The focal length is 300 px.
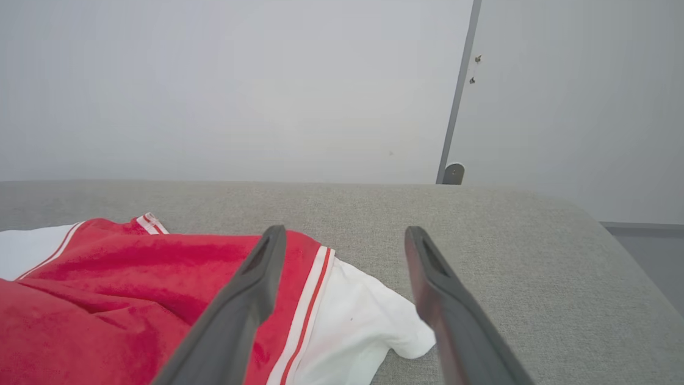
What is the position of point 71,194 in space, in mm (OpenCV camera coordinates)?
(-388, 3, 425)

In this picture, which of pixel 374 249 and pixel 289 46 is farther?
pixel 289 46

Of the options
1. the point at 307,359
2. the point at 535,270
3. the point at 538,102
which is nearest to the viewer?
the point at 307,359

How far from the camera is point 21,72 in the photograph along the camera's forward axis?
0.50 meters

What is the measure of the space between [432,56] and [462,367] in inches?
19.80

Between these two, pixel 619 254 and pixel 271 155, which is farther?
pixel 271 155

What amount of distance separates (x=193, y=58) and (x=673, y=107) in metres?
0.91

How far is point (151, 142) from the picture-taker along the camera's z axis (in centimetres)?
58.4

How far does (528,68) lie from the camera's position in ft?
1.78

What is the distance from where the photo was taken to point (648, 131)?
0.61 m

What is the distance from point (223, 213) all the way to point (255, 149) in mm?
245

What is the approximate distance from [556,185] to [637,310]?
48.8 cm

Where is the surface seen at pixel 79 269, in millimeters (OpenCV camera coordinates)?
(-242, 71, 276)

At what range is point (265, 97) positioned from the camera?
0.53 meters

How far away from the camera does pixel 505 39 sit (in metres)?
0.52

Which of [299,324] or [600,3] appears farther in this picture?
[600,3]

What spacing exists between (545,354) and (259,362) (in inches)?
8.65

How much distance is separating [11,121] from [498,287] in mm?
871

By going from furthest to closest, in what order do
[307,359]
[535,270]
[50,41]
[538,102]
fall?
[538,102] → [50,41] → [535,270] → [307,359]

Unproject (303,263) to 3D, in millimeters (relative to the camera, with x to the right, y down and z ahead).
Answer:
(-36, 66, 284)

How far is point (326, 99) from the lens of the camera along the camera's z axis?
0.53 metres

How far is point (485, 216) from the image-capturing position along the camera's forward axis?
1.223ft

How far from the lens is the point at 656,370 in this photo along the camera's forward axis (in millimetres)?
230
